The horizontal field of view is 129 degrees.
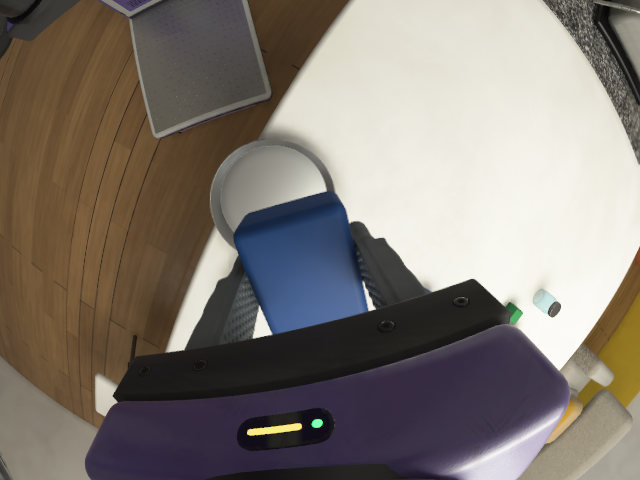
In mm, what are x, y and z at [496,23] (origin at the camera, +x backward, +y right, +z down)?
(-438, 412, -505)

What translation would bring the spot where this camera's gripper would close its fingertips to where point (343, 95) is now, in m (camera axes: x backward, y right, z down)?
(-0.308, 0.055, -0.282)

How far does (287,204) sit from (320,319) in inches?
2.66

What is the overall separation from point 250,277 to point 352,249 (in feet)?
0.181

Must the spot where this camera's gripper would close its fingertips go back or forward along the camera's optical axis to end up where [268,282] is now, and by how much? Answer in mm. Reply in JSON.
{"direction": "back", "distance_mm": 39}

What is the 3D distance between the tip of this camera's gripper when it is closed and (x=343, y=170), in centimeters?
39.1

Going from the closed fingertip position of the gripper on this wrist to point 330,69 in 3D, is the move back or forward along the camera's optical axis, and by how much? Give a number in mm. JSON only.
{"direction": "forward", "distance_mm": 288}

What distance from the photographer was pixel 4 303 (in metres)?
1.360

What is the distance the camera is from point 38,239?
122.8 cm

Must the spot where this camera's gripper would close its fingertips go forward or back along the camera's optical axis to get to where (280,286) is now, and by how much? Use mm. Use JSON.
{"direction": "back", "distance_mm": 37}

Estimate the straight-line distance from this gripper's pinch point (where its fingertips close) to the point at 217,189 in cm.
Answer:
39.7

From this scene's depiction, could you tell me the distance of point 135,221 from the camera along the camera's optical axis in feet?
4.159

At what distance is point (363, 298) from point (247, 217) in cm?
7.9

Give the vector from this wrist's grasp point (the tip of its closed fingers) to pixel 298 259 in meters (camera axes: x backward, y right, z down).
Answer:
(0.042, 0.000, 0.002)

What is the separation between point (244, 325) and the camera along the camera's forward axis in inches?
4.88

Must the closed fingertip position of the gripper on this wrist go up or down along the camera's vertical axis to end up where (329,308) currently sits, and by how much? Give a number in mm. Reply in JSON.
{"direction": "down", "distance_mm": 30}

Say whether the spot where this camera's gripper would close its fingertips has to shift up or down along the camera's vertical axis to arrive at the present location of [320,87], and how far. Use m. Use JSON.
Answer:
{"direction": "up", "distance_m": 0.295}

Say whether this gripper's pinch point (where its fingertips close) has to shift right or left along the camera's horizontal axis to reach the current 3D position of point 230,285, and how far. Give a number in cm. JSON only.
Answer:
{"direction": "left", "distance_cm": 3.4}

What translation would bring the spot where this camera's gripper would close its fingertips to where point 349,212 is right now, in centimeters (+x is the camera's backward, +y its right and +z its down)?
(-39.0, 7.0, -6.4)

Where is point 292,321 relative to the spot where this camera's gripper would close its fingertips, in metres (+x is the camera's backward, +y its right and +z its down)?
(0.029, -0.005, 0.038)
